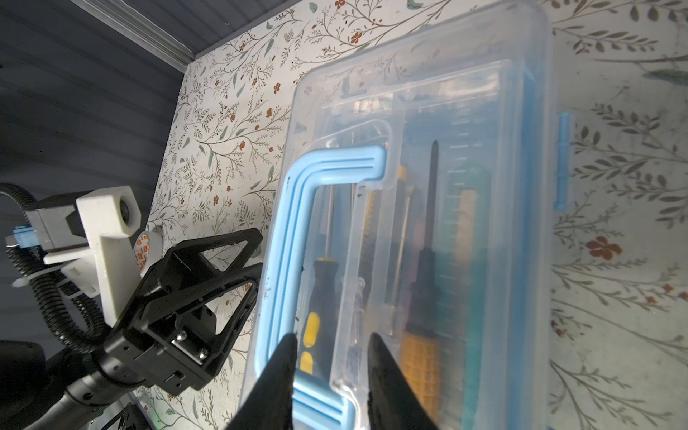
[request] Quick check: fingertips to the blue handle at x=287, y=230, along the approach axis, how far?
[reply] 4.6 centimetres
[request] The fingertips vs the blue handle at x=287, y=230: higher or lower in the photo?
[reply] lower
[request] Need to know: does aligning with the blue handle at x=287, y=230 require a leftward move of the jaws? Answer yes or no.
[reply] yes
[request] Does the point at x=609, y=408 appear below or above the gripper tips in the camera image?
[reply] below
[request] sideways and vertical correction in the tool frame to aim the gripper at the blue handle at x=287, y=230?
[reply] 2.1 centimetres left; 2.3 centimetres up
